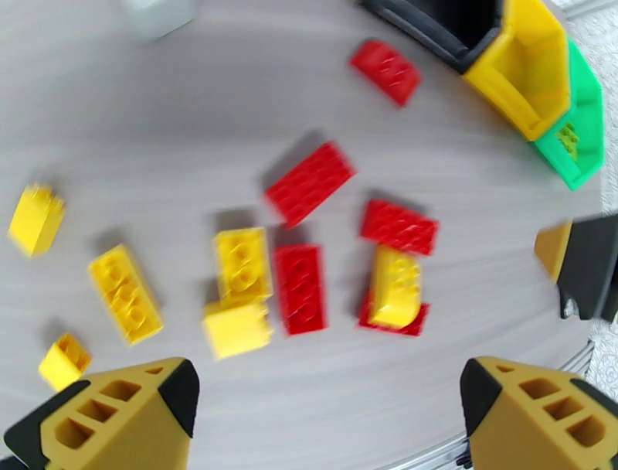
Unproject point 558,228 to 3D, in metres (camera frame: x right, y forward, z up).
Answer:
(0.140, 0.150, 0.000)

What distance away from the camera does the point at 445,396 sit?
30.9cm

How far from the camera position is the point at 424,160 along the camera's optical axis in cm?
28.4

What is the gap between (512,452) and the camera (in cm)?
5.3

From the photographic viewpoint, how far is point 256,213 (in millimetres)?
237

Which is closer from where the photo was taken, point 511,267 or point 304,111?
point 304,111

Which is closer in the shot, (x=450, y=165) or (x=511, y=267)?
(x=450, y=165)

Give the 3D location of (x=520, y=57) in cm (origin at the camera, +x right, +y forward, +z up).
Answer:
(28.0, 33.2, 23.7)

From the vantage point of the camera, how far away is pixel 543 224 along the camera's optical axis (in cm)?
35.4

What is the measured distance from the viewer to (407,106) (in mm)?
276

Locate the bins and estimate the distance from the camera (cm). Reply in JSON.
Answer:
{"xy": [525, 69], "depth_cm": 32.4}

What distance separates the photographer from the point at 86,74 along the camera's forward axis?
18.5 centimetres

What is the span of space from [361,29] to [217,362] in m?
0.32

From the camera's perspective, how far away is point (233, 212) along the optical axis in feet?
0.76

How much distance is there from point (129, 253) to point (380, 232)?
0.19 meters

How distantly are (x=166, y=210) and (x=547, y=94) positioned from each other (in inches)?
16.06

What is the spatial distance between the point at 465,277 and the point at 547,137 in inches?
7.49

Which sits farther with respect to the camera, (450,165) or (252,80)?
(450,165)
